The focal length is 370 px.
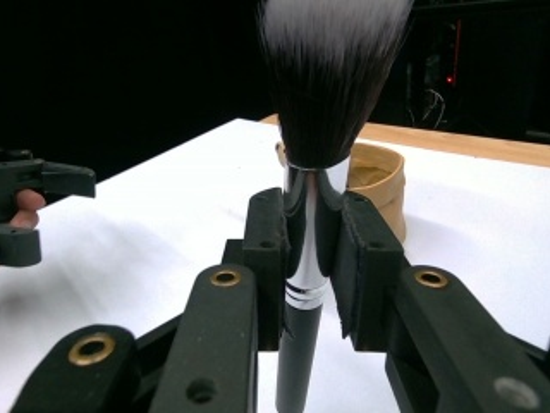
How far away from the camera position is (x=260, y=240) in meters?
0.079

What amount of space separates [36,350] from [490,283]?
12.62 inches

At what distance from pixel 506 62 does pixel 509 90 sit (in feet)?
0.360

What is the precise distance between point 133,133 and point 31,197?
0.789 m

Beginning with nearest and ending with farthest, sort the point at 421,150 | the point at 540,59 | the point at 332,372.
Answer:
1. the point at 332,372
2. the point at 421,150
3. the point at 540,59

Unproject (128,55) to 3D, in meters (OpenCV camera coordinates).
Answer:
(-0.380, -0.389, 0.961)

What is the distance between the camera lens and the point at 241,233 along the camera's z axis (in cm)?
35.2

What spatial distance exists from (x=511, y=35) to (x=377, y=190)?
1609 mm

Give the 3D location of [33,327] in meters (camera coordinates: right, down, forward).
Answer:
(-0.188, 0.095, 0.289)

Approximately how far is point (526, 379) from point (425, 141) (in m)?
0.487

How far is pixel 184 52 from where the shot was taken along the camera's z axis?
1063 mm

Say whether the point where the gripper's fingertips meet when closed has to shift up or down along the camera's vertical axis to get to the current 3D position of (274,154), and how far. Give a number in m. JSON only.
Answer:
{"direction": "up", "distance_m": 0.076}

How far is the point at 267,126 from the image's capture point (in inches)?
23.49

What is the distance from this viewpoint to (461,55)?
173.8 cm

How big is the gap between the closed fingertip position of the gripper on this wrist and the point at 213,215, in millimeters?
284

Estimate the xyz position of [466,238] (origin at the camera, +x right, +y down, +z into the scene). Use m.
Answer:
(0.148, 0.025, 0.288)

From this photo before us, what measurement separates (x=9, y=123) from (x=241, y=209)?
733 millimetres

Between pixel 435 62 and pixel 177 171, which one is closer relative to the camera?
pixel 177 171

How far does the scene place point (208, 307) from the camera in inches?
2.47

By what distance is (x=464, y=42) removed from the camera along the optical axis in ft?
5.564

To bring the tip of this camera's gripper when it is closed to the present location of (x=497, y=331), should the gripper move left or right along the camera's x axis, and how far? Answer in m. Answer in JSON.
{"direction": "right", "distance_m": 0.025}

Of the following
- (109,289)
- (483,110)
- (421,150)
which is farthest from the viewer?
(483,110)

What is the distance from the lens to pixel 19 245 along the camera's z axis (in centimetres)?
20.6

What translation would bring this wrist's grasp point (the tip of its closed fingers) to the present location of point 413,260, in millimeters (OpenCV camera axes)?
(94, 34, 165)

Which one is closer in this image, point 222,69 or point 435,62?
point 222,69

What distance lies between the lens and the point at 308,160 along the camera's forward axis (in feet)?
0.273

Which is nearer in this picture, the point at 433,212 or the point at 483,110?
the point at 433,212
